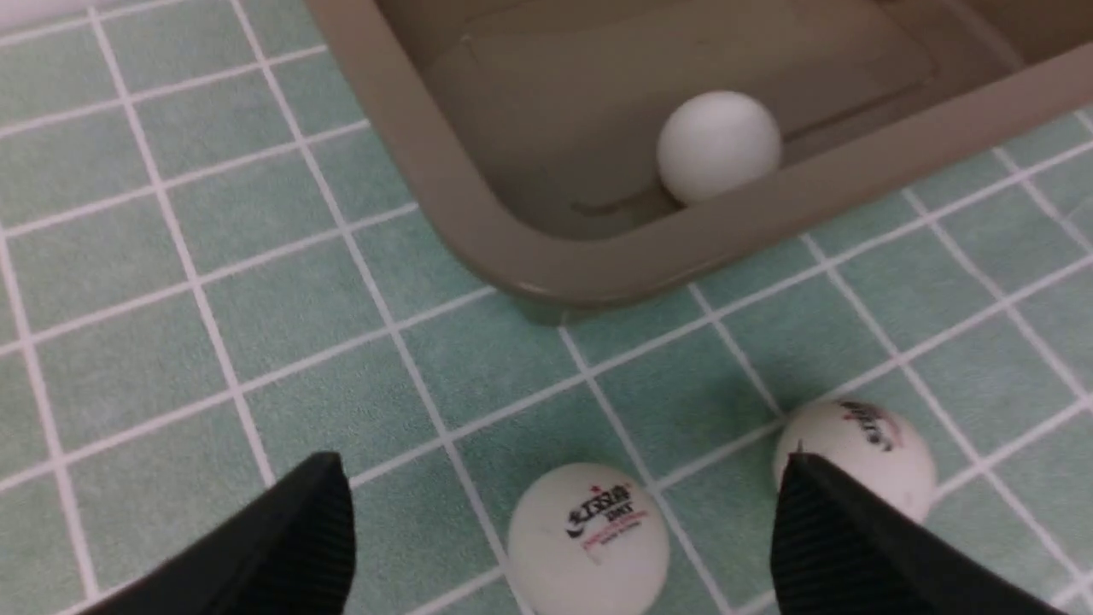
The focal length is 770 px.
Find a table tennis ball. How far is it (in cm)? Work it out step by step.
Location: (586, 526)
Opposite edges: (508, 539), (668, 539)
Size in the image = 668 − 508 = 160 px
Real size ≈ 3.9 cm
Distance = focal length × real size / size in the image = 770 × 3.9 / 160 = 18.8 cm
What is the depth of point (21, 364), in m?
0.22
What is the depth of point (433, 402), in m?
0.23
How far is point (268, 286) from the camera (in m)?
0.24
